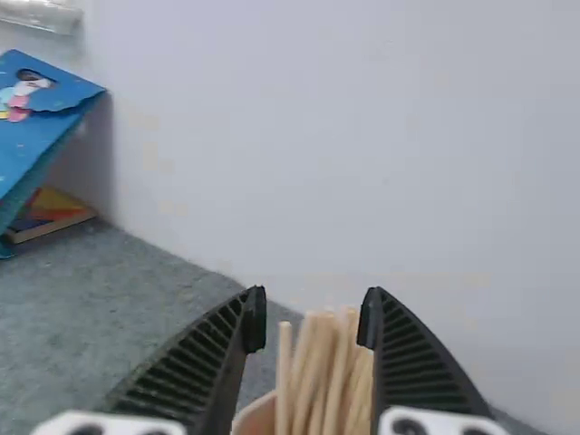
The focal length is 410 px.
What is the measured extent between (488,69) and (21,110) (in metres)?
0.52

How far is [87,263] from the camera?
1.526 feet

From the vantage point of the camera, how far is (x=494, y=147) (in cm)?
34.1

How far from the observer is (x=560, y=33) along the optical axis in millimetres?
297

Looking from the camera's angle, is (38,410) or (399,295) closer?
(38,410)

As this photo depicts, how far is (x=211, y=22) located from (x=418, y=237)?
0.30 m

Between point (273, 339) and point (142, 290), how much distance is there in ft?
0.50

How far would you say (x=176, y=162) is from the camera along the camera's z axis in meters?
0.51

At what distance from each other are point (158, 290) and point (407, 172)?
11.40 inches

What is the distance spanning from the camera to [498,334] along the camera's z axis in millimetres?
393

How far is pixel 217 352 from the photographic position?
0.314 ft

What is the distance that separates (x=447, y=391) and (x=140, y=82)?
19.88 inches

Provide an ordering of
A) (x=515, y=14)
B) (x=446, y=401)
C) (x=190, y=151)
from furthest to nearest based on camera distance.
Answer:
(x=190, y=151) → (x=515, y=14) → (x=446, y=401)

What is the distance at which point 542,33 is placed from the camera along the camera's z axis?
302mm

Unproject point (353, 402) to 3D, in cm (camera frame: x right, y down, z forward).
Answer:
(2.5, 8.6, 19.0)

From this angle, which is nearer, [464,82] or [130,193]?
[464,82]

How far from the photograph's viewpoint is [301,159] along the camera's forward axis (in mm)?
428

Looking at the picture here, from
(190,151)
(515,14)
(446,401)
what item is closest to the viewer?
(446,401)

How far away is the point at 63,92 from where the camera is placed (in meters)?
0.51

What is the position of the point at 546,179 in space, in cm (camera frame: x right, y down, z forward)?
(20.0, -3.1, 33.2)

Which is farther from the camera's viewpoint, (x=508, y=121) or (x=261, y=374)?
(x=261, y=374)

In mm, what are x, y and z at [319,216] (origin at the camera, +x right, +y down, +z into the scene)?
(22, -2, 440)

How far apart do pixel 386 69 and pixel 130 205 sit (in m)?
0.39
